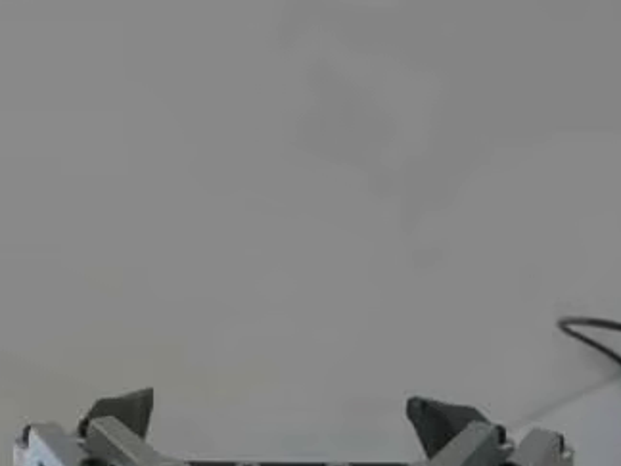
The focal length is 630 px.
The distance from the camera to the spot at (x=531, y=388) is 69.6 cm.
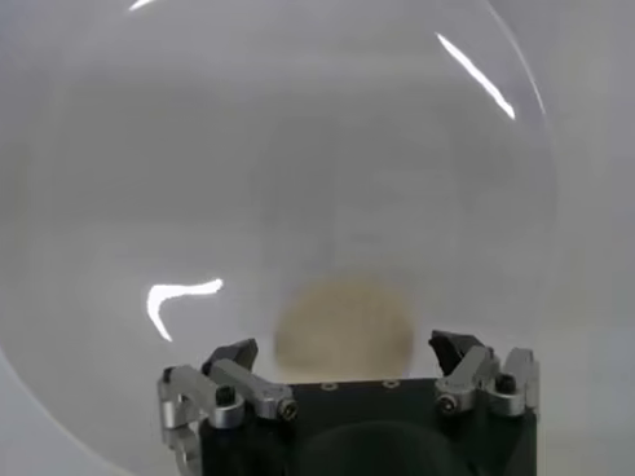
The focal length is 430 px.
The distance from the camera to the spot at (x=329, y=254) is 25.0 cm.
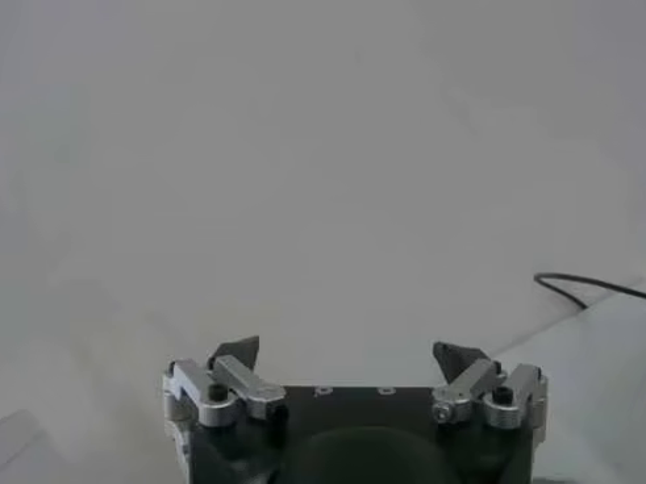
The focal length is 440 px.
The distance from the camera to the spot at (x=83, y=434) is 64.8 cm.
